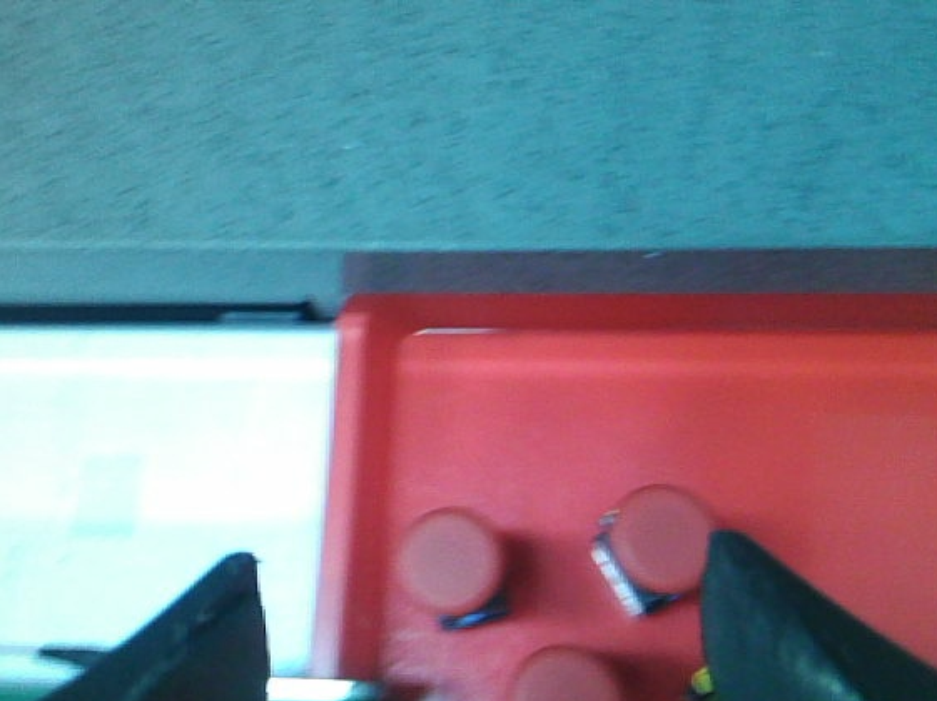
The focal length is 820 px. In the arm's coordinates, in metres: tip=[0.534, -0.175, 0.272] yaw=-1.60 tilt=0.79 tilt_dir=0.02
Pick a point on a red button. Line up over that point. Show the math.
Red button: pixel (451, 559)
Where the gripper would land: (525, 693)
Gap right in the image ≈ -0.023 m
Gap up in the image ≈ 0.043 m
Image right, in the arm's axes = (cos(yaw), sin(yaw)) = (cos(-1.60), sin(-1.60)) = (-0.029, -1.000)
Image up, in the arm's axes = (-sin(yaw), cos(yaw)) = (1.000, -0.029)
Move = gap right × image right + gap up × image up = -0.023 × (-0.029, -1.000) + 0.043 × (1.000, -0.029) = (0.044, 0.022) m
Goal = tip + move = (0.534, -0.175) + (0.044, 0.022) = (0.578, -0.153) m
Length of the move = √(0.044² + 0.022²) = 0.049 m
Lined up before the move (within 0.02 m)? 0.049 ≥ 0.02, so no
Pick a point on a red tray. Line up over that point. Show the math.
Red tray: pixel (837, 424)
Where the gripper would land: (525, 693)
Gap right in the image ≈ 0.142 m
Gap up in the image ≈ 0.113 m
Image right, in the arm's axes = (cos(yaw), sin(yaw)) = (cos(-1.60), sin(-1.60)) = (-0.029, -1.000)
Image up, in the arm's axes = (-sin(yaw), cos(yaw)) = (1.000, -0.029)
Move = gap right × image right + gap up × image up = 0.142 × (-0.029, -1.000) + 0.113 × (1.000, -0.029) = (0.109, -0.145) m
Goal = tip + move = (0.534, -0.175) + (0.109, -0.145) = (0.643, -0.320) m
Length of the move = √(0.109² + (-0.145)²) = 0.181 m
Lined up before the move (within 0.02 m)? 0.181 ≥ 0.02, so no
